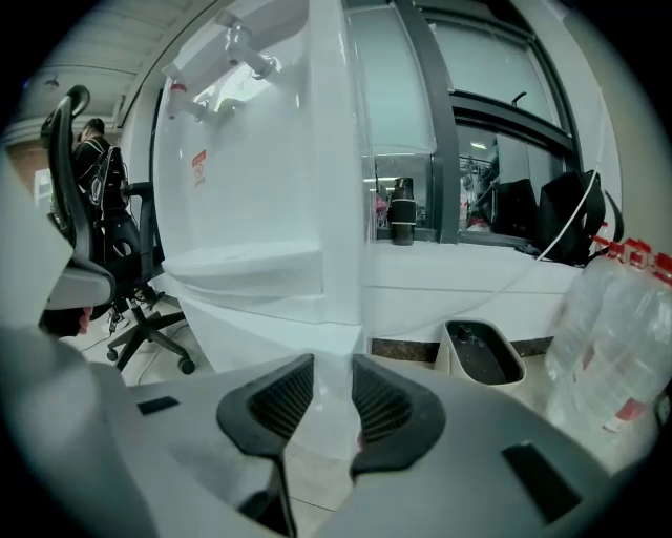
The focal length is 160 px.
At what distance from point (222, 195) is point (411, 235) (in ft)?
1.896

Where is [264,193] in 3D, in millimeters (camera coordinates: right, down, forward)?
(-64, -69, 122)

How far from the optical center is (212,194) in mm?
139

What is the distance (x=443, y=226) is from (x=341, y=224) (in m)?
0.643

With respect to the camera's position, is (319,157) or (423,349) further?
(423,349)

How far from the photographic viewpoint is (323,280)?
10.2cm

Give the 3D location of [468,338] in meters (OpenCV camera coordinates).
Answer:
(0.395, 0.199, 0.374)

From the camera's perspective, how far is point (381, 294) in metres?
0.446

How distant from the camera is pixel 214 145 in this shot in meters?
0.120

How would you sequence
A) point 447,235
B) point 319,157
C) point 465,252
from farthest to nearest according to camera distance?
point 447,235 → point 465,252 → point 319,157

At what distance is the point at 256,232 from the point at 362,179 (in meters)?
0.105

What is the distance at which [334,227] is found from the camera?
0.090m

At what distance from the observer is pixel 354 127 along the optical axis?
0.235 ft

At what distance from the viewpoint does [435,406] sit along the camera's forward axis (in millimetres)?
41

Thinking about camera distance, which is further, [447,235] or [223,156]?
[447,235]

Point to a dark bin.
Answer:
(479, 352)

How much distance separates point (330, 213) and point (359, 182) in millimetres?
31

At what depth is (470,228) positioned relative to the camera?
58.3 centimetres
